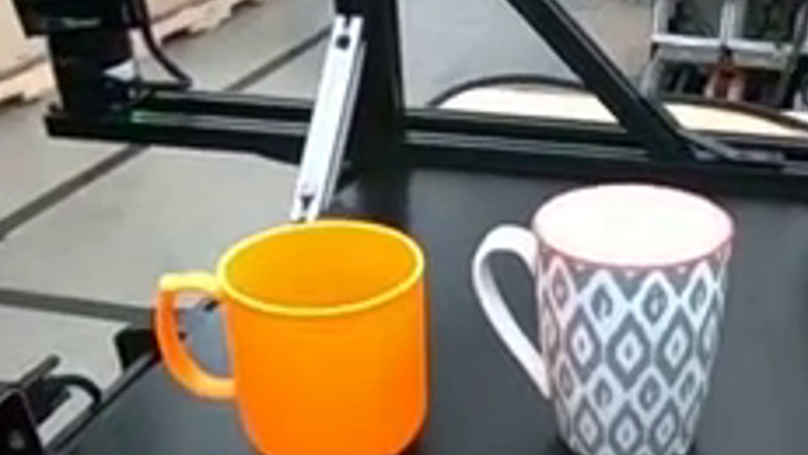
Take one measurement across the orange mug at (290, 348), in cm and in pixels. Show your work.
Actual span ≈ 12.4 cm
Edges: (159, 348), (428, 348)
Span in pixels = 428 - 159 = 269 px
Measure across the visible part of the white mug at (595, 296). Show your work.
Actual span ≈ 11.7 cm
Edges: (574, 449), (612, 186)
Span in pixels = √((612 - 574)² + (449 - 186)²) = 266 px
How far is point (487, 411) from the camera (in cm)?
53.7
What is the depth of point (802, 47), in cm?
209.0
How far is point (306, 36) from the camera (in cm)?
370.7
